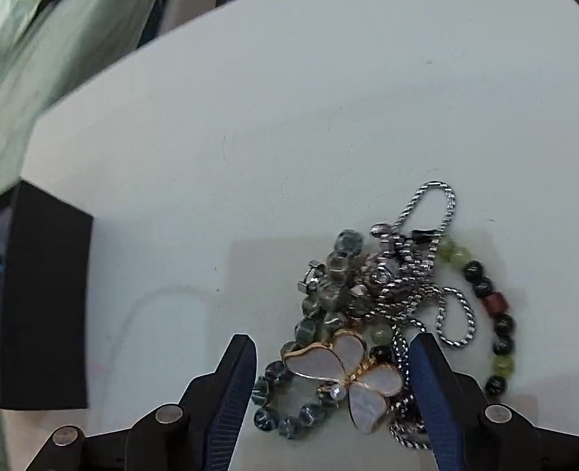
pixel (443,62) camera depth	14.9 centimeters
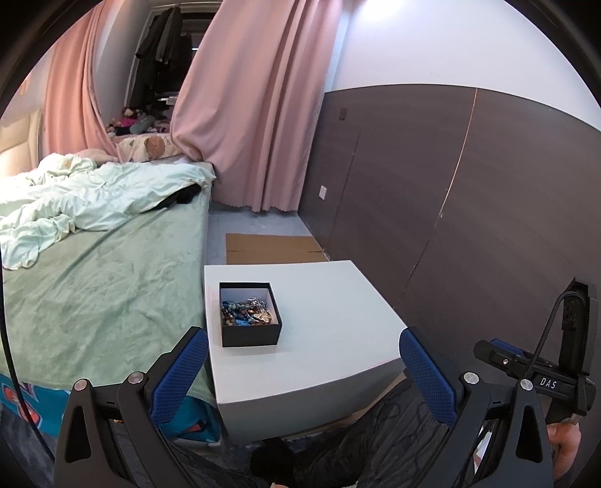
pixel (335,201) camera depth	149.9 centimeters
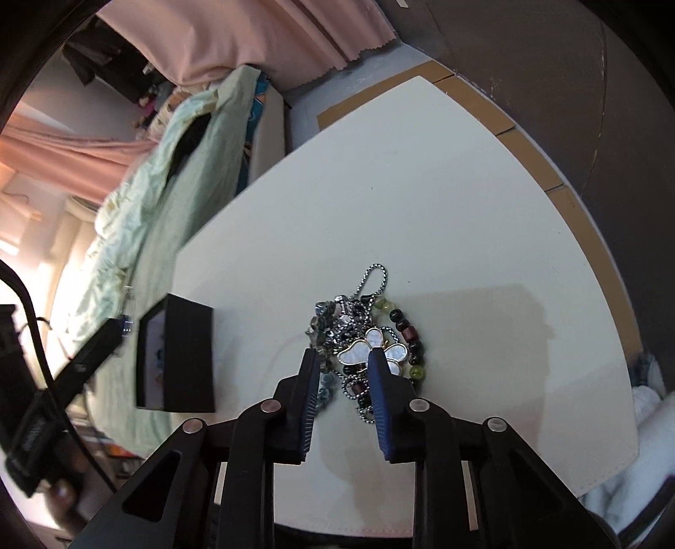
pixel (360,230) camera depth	18.2 centimeters
